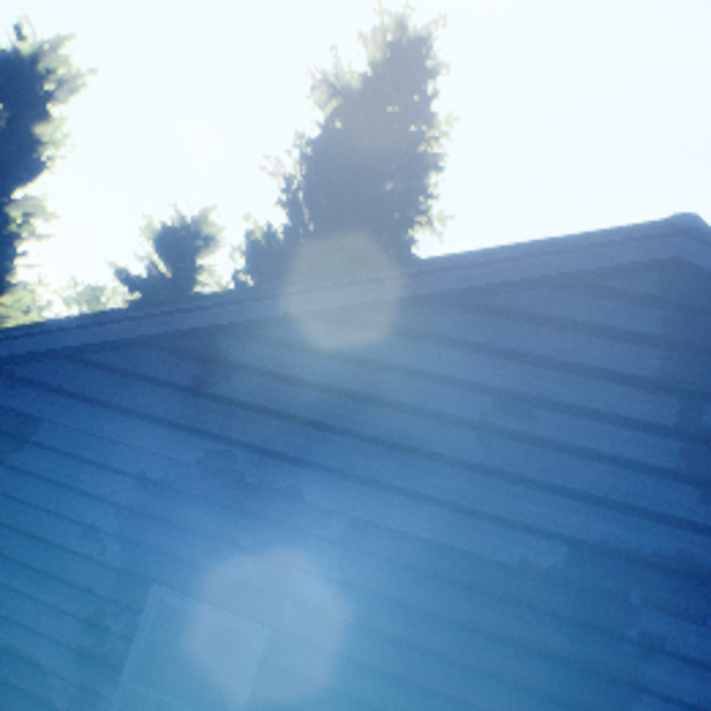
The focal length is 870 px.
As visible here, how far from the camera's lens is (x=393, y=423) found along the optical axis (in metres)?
6.18

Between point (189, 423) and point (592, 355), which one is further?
point (189, 423)

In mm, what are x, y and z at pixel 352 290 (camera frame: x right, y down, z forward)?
(-32, -419, 6020)

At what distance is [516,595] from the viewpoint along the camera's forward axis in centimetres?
554

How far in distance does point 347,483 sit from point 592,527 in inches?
66.5

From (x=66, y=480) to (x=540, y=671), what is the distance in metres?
3.99

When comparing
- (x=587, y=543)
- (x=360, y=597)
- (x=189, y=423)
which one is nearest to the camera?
(x=587, y=543)

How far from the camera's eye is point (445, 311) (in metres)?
6.32

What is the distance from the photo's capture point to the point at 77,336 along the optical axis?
669 cm

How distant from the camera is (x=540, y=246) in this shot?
557 centimetres

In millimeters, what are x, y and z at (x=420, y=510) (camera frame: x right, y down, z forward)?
(437, 1084, 5920)

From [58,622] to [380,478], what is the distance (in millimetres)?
2838

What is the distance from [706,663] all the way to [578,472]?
135 cm

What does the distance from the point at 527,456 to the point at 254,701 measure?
8.33ft

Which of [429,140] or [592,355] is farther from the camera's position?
[429,140]

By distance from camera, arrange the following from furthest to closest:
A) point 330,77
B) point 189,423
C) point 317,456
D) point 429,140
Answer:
1. point 330,77
2. point 429,140
3. point 189,423
4. point 317,456

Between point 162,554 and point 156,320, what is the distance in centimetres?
177

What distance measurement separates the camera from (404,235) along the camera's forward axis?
3634cm

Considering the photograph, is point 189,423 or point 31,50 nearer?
point 189,423

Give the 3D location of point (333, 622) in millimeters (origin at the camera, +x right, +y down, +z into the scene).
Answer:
(-158, 1861, 5872)

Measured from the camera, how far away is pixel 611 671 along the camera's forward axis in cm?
523

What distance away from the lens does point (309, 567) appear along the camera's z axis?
238 inches

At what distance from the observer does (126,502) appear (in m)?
6.71
